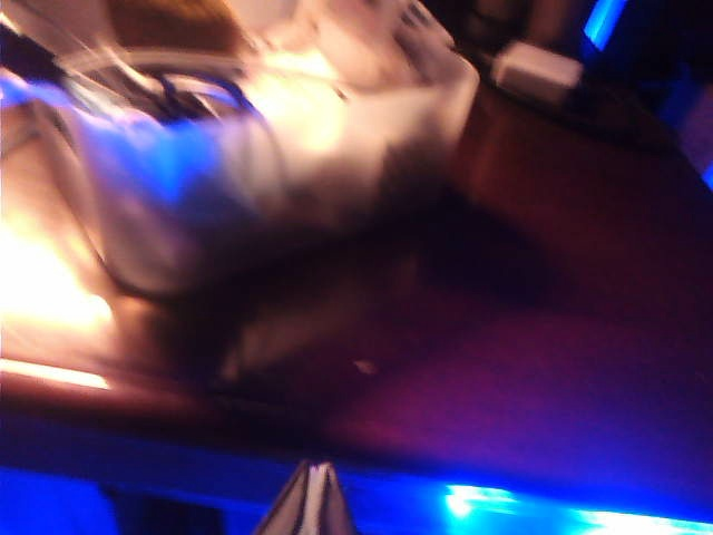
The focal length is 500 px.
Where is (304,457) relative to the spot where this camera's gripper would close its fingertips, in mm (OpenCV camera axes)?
(-14, 34, 99)

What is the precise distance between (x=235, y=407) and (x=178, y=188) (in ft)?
0.298

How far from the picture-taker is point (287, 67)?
0.281 meters

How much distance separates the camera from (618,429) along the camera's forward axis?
228 millimetres

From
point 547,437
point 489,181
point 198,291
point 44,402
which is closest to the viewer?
point 44,402

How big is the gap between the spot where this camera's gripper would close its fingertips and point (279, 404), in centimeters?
11.5

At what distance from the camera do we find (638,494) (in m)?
0.206

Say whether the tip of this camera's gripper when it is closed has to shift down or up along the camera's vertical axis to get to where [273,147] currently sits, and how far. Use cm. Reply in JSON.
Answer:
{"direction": "up", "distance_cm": 9.1}

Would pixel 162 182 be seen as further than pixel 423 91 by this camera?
No

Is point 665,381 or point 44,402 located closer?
point 44,402

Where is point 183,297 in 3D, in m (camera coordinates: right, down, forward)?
(-0.086, 0.013, 0.238)

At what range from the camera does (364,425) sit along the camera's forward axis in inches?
8.08

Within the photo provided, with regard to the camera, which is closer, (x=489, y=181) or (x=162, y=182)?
(x=162, y=182)

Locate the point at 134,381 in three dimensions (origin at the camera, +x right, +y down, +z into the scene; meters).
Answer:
(-0.091, 0.045, 0.201)

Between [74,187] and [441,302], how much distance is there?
190 mm

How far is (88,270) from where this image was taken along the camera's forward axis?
0.240m

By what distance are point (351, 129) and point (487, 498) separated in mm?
173

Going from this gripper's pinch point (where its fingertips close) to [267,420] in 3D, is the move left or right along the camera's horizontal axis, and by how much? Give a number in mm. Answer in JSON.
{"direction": "left", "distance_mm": 29}

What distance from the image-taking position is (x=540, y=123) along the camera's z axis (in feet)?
1.539

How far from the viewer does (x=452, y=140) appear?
0.306 meters

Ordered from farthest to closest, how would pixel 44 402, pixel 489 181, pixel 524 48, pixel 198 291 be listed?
1. pixel 524 48
2. pixel 489 181
3. pixel 198 291
4. pixel 44 402

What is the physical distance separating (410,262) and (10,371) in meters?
0.192

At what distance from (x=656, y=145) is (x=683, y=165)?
33 mm

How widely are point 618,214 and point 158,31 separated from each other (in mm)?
321

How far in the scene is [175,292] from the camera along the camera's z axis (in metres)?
0.239

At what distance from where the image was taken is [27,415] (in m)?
0.189

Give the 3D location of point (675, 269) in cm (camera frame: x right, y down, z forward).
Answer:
(20.2, 0.0, 33.2)
